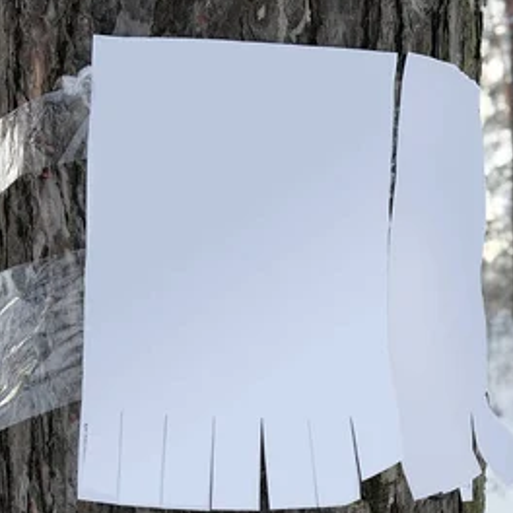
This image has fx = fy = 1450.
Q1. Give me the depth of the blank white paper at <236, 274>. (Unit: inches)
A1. Approximately 25.8 in.

